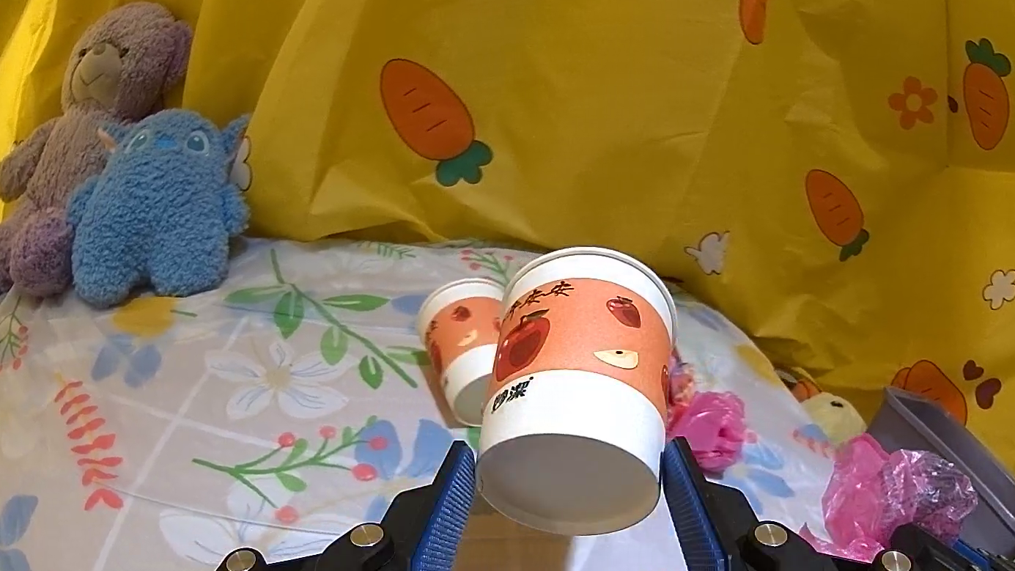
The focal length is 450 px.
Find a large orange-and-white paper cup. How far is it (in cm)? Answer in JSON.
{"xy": [575, 388], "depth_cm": 11.2}
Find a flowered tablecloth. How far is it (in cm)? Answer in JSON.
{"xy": [209, 425], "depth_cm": 19.7}
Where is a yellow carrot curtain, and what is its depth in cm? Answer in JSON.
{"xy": [648, 59], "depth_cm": 35.9}
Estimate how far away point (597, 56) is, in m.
0.372
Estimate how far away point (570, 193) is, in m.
0.461
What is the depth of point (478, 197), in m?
0.478
